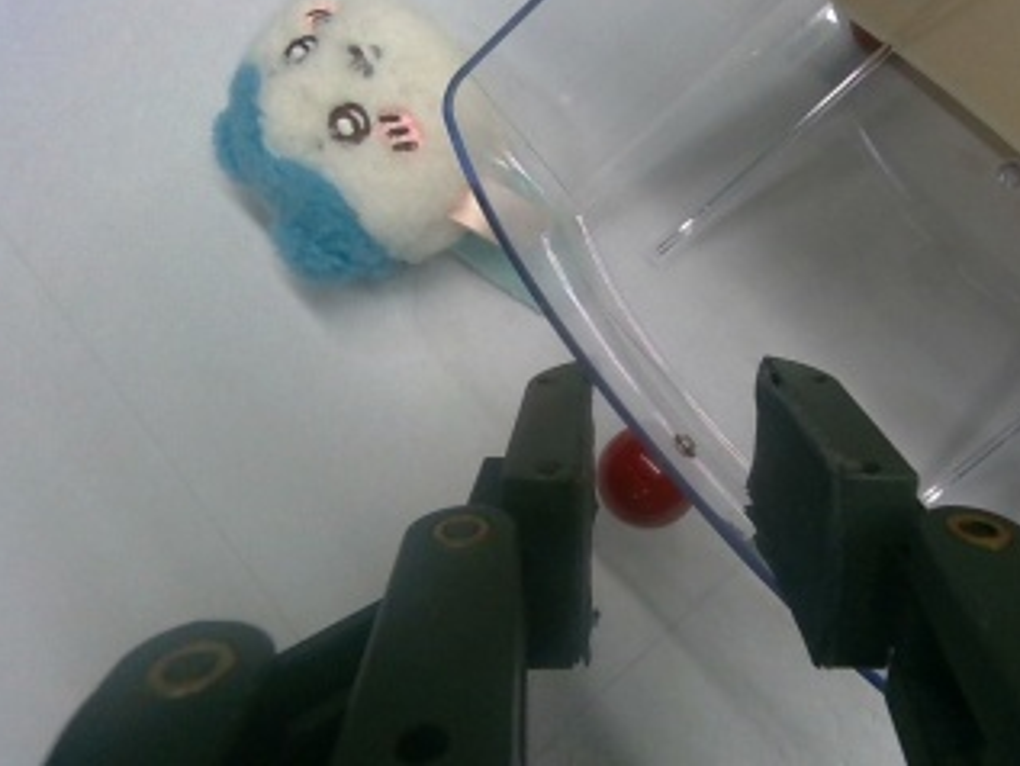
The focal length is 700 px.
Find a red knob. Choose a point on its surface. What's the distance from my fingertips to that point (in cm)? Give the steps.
Where the fingertips would meet: at (668, 419), depth ≈ 11.2 cm
Red knob: at (641, 477), depth ≈ 9.2 cm
Ahead = object depth - fingertip depth = 9.2 - 11.2 = -2.0 cm
Right of the fingertips ≈ -0.5 cm
Down from the fingertips ≈ 0.6 cm
Total distance = √(ahead² + right² + down²) = √((-2.0)² + (-0.5)² + 0.6²) = 2.1 cm
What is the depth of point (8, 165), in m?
0.170
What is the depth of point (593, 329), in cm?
15.6
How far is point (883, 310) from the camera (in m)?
0.155
